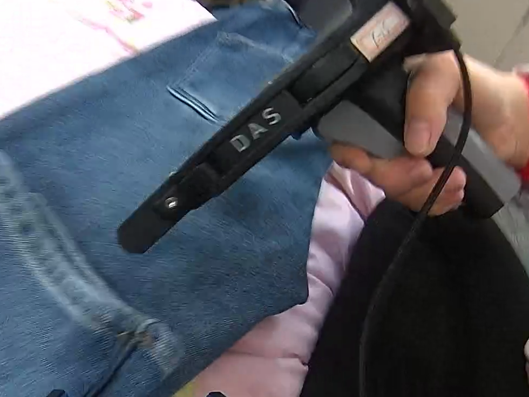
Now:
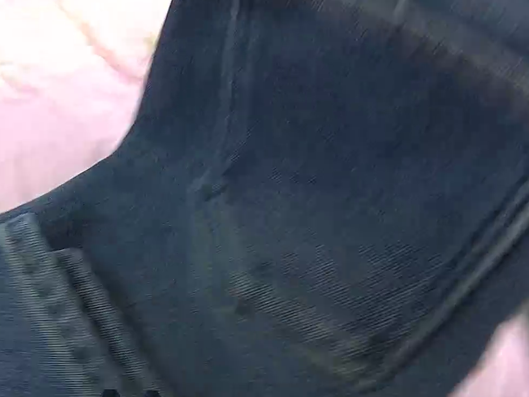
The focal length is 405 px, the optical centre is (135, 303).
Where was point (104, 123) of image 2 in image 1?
[88, 57]
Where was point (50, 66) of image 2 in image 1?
[35, 28]
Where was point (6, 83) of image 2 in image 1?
[6, 43]
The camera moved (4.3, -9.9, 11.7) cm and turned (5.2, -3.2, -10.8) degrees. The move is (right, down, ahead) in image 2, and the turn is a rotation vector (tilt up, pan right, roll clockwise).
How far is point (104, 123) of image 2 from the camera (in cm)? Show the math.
Same point in image 1: (88, 57)
Lens distortion: too large to triangulate
Depth ~ 30.0 cm
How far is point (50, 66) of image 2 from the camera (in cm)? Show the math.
Same point in image 1: (35, 28)
Lens distortion: too large to triangulate
Depth ~ 33.7 cm
